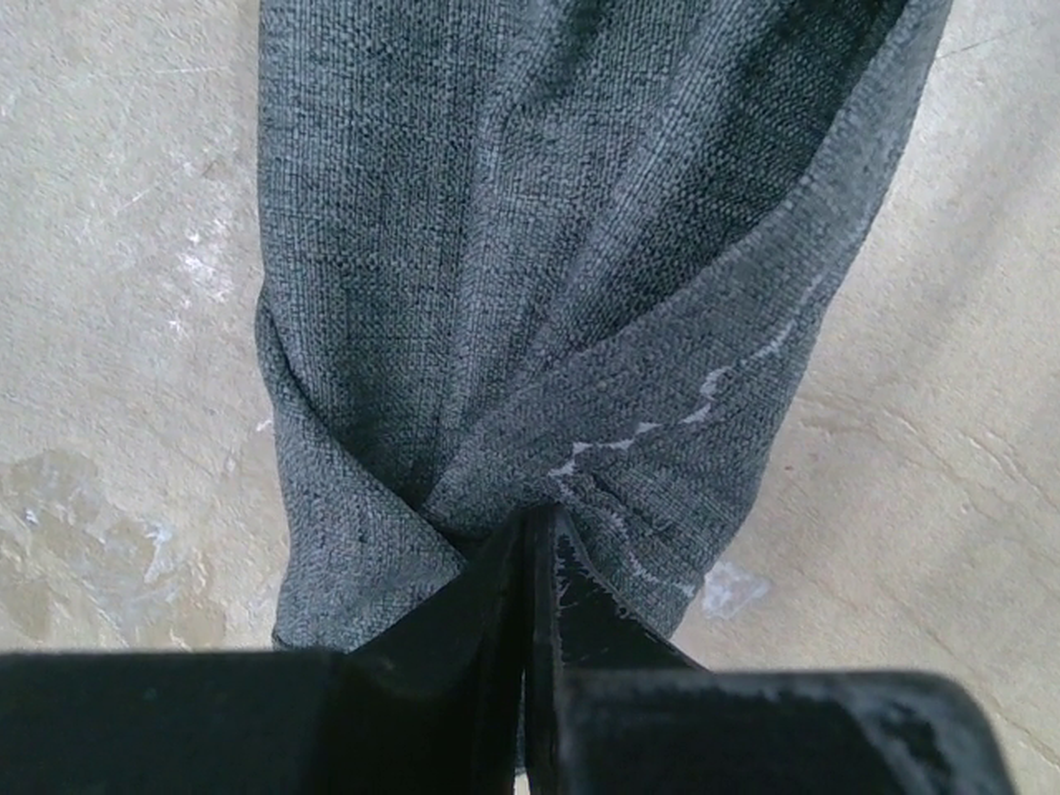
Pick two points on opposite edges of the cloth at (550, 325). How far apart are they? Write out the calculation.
Physical size: about 10.4 cm
Edges: (257, 325), (817, 325)
Size in pixels = 817 - 257 = 560 px
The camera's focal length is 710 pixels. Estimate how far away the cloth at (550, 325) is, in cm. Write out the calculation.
Distance = focal length * physical size / size in pixels = 710 * 10.4 / 560 = 13.2 cm
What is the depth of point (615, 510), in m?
0.14
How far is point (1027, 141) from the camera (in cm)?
14.5
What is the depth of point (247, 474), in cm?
15.4
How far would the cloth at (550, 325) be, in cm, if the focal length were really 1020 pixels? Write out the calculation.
Distance = focal length * physical size / size in pixels = 1020 * 10.4 / 560 = 18.9 cm
